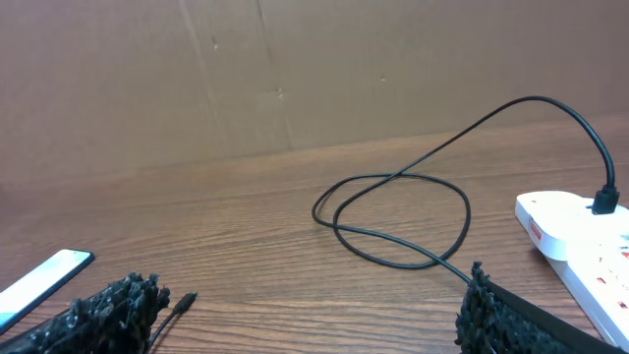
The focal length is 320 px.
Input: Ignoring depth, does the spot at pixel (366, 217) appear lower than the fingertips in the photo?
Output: no
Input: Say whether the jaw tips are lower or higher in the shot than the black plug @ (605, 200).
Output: lower
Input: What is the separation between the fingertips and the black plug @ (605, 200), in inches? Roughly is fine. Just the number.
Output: 12
